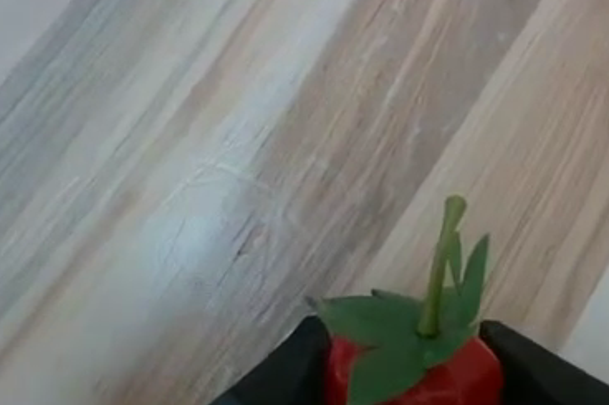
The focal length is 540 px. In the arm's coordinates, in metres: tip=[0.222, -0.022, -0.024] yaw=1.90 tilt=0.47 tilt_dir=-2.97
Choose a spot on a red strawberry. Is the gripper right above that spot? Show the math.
Red strawberry: pixel (412, 402)
Where the gripper would land: (402, 348)
Offset right in the image ≈ -0.003 m
Offset up in the image ≈ -0.006 m
Image right, in the arm's axes = (cos(yaw), sin(yaw)) = (cos(1.90), sin(1.90)) = (-0.323, 0.946)
Image up, in the arm's axes = (-sin(yaw), cos(yaw)) = (-0.946, -0.323)
Move = offset right × image right + offset up × image up = -0.003 × (-0.323, 0.946) + (-0.006) × (-0.946, -0.323) = (0.007, -0.001) m
Goal = tip + move = (0.222, -0.022) + (0.007, -0.001) = (0.229, -0.023) m
Length of the move = √(0.007² + (-0.001)²) = 0.007 m
Lined up (within 0.02 m)? 0.007 < 0.02, so yes
